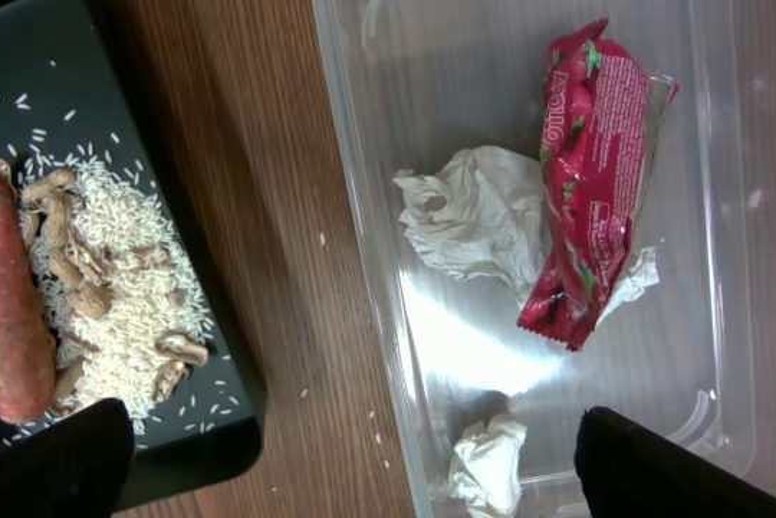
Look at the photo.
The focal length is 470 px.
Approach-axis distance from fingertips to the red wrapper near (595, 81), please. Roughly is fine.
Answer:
approx. 14 cm
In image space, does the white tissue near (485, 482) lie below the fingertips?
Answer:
yes
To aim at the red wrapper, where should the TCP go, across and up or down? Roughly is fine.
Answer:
right: 10 cm and up: 5 cm
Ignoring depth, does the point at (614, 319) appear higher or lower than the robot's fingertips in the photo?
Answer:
higher
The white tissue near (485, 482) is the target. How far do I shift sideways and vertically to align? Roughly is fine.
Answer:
right: 7 cm and down: 14 cm
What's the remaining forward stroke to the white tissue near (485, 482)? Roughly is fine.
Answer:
approx. 9 cm
